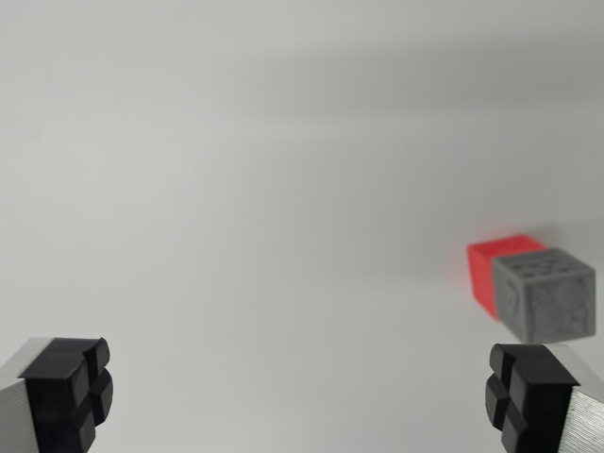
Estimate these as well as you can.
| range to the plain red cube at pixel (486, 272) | 41.1 centimetres |
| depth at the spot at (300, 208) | 43.5 centimetres |
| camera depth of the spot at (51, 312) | 45.4 centimetres |
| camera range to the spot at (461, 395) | 49.1 centimetres |
